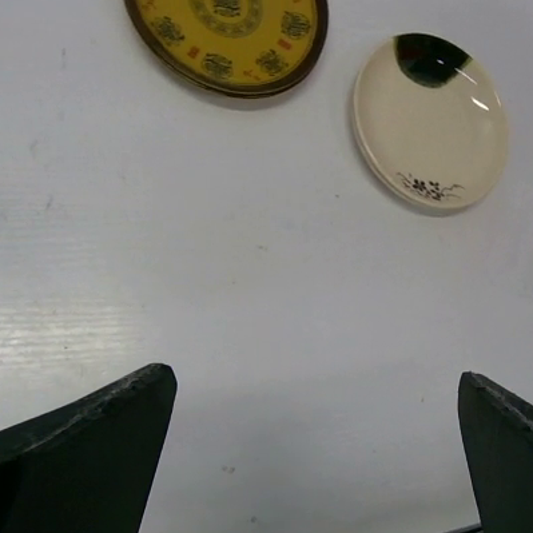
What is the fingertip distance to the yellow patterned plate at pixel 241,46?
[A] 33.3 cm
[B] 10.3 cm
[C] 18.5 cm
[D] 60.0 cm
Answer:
[A] 33.3 cm
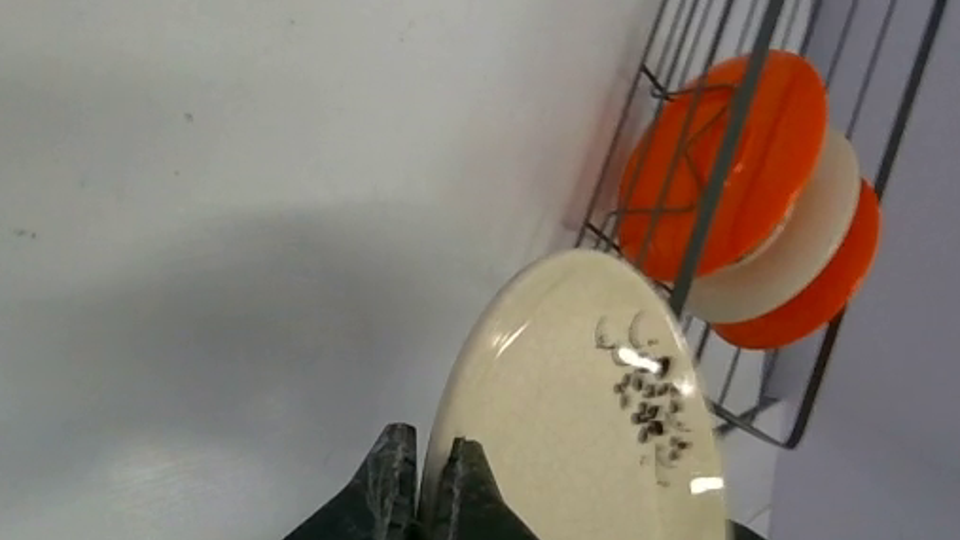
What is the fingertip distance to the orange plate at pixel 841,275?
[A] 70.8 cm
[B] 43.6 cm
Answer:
[B] 43.6 cm
